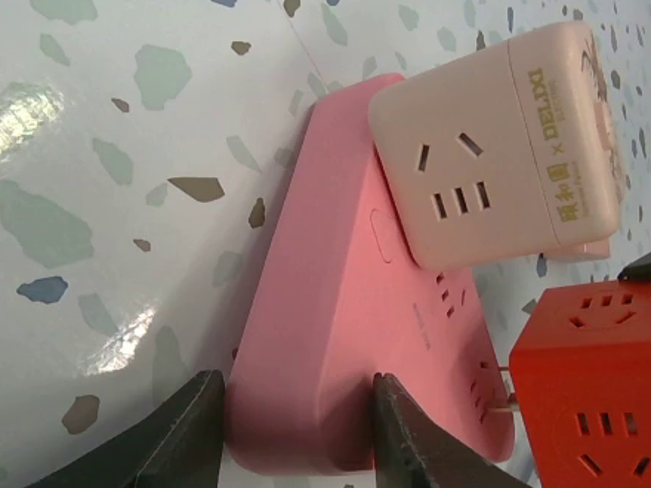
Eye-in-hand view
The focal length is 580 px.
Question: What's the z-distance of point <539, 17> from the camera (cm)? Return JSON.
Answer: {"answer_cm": 36.7}

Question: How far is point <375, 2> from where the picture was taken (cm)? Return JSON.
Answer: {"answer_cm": 24.7}

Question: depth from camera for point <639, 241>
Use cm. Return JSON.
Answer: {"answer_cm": 45.9}

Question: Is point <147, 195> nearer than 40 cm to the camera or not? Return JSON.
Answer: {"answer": true}

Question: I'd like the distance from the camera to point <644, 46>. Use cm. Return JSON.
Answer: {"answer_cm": 52.7}

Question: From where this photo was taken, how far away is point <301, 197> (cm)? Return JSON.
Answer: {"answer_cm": 17.1}

